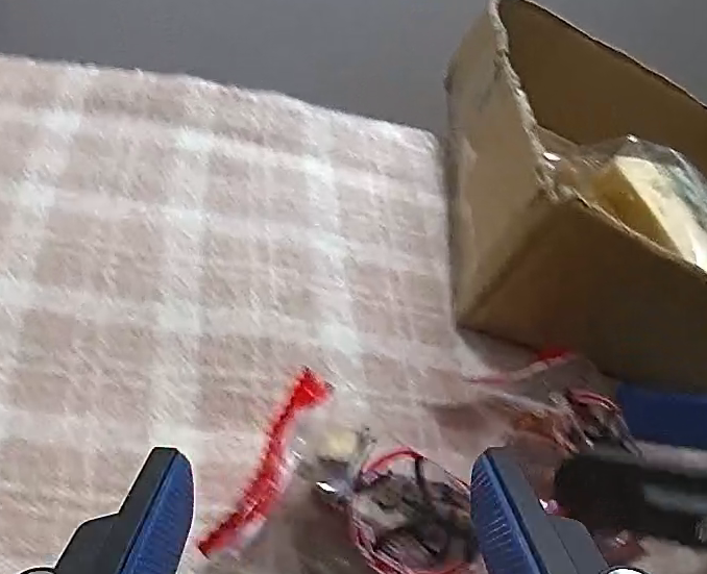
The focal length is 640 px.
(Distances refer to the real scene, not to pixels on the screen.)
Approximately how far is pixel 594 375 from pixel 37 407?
0.614 feet

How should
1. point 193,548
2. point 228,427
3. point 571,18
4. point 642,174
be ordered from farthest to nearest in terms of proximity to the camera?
point 571,18
point 642,174
point 228,427
point 193,548

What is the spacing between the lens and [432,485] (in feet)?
0.455

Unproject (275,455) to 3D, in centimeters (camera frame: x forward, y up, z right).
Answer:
(14.5, -3.9, -1.8)

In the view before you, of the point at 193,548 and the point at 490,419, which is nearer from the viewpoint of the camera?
the point at 193,548

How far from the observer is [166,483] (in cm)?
10.5

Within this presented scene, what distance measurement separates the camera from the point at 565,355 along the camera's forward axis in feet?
0.726

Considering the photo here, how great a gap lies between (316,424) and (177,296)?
0.179 ft

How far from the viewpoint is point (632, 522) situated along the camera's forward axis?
132 millimetres

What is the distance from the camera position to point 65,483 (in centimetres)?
13.2

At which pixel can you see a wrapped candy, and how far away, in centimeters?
(397, 521), 13.3 centimeters

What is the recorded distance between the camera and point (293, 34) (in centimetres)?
66.8

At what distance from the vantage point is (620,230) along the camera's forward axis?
6.88 inches

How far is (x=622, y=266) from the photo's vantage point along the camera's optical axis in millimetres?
184

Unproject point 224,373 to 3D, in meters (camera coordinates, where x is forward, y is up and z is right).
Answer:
(0.170, -0.023, -0.035)

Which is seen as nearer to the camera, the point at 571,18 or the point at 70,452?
the point at 70,452

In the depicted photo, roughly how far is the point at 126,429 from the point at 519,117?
5.95 inches

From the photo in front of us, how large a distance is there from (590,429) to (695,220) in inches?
5.60
